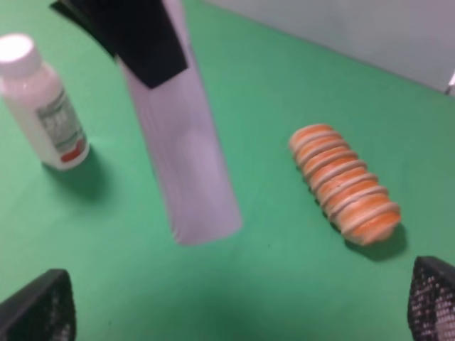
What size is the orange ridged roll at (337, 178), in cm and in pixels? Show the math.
True size ~ 13.9 cm
Edge pixels: (297, 130), (386, 238)
Size in pixels = sqrt((386 - 297)**2 + (238 - 130)**2) = 140 px
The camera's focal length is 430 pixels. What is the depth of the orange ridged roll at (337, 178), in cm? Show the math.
Distance = focal length * true size / size in pixels = 430 * 13.9 / 140 = 42.7 cm
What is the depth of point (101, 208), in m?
0.443
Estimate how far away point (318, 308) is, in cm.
38.0
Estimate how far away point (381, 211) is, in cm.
39.1
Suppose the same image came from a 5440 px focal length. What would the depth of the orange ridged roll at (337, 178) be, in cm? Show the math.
Distance = focal length * true size / size in pixels = 5440 * 13.9 / 140 = 540.1 cm
